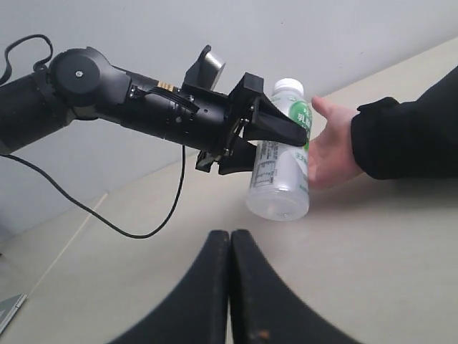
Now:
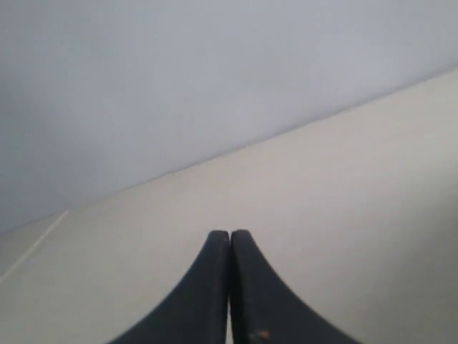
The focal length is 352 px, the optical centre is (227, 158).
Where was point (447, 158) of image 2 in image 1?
out of view
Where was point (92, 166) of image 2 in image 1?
[123, 151]
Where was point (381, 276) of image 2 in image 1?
[422, 241]
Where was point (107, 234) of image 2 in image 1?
[143, 215]
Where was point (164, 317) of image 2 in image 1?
on the gripper
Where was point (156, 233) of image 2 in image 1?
[189, 211]
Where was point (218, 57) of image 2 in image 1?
[238, 29]
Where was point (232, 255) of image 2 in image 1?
on the gripper
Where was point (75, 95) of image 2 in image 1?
hidden
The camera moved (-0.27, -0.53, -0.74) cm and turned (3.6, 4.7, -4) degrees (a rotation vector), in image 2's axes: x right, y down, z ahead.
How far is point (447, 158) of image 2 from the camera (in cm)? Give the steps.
In image 1: out of view, so can't triangulate
Depth ~ 44.5 cm
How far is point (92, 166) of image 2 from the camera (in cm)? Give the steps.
In image 1: (123, 151)
Lens distortion: small
Corrected for the turn = (123, 151) rotated by (-3.6, -4.7, 4) degrees = (91, 165)
Parallax in x = 91 - 92 = -1 px, too small to triangulate
Depth ~ 94.5 cm
